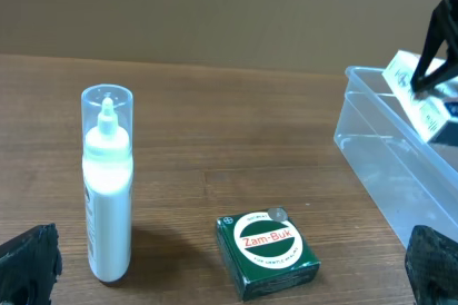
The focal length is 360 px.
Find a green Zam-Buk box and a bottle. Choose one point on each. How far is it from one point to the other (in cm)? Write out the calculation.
Green Zam-Buk box: pixel (272, 264), depth ≈ 26.7 cm
Bottle: pixel (107, 99), depth ≈ 20.5 cm
Offset across the image ≈ 15.6 cm
Depth offset = 26.7 − 20.5 = 6.2 cm
Straight-line distance = √(offset across the image² + depth offset²) = √(15.6² + 6.2²) = 16.8 cm
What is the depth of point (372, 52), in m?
0.68
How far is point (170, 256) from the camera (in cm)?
28.7
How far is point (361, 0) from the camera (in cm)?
62.0
